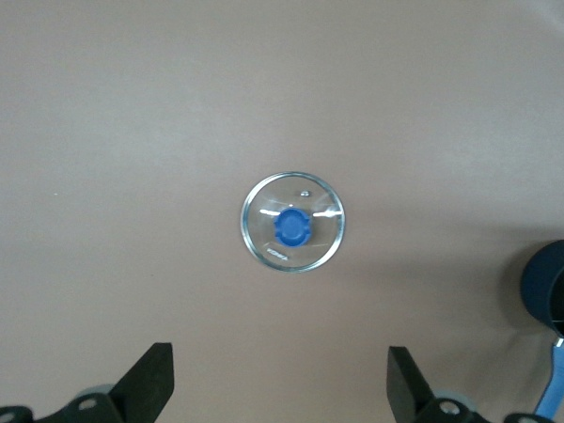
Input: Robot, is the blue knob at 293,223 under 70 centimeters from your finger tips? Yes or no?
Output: yes
